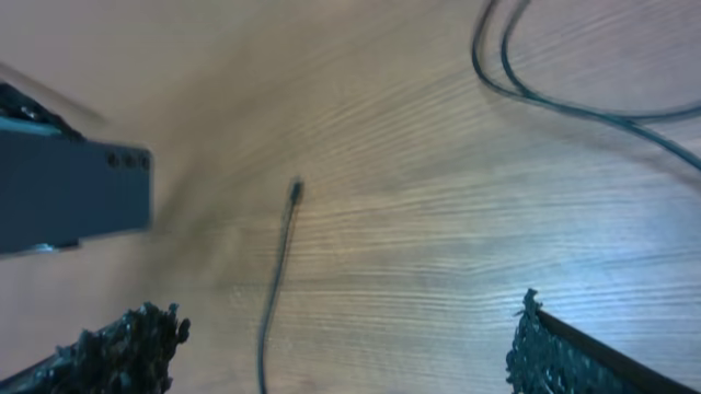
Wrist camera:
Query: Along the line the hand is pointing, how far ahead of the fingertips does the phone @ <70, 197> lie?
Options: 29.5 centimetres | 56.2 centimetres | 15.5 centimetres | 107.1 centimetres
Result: 15.5 centimetres
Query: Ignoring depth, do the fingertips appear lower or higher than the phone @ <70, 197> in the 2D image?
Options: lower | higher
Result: lower
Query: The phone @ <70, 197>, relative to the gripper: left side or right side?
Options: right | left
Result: left
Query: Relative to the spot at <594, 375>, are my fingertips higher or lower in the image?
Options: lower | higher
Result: higher
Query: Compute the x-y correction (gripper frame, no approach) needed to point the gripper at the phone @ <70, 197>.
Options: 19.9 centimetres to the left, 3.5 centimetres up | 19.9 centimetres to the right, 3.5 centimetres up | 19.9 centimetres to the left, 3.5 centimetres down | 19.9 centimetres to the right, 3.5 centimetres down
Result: 19.9 centimetres to the left, 3.5 centimetres down
